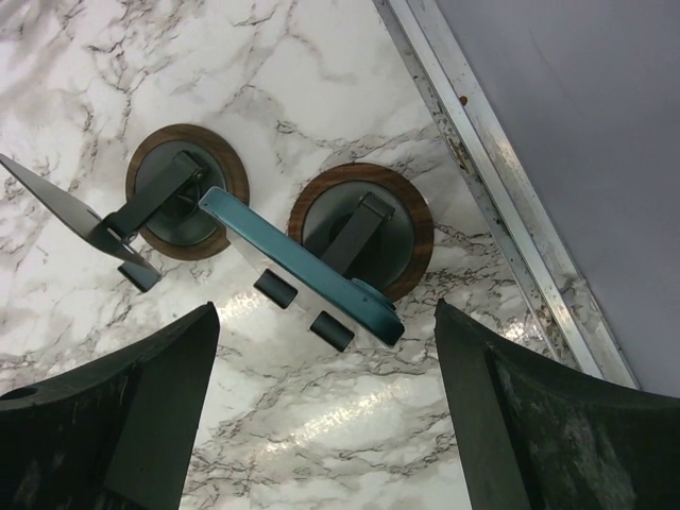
How far back from the lens is the empty tilted stand near <175, 202> (centimeters)?
The empty tilted stand near <175, 202> sits 28.1 cm from the camera.
How far back from the lens is point <388, 211> (centimeters)?
Point <388, 211> sits 24.1 cm from the camera.
How far back from the lens is the round wood-rimmed stand near <367, 228> (centimeters)?
The round wood-rimmed stand near <367, 228> sits 23.9 cm from the camera.
How far back from the lens is the teal-edged phone near <303, 266> (centimeters)?
The teal-edged phone near <303, 266> sits 11.1 cm from the camera.
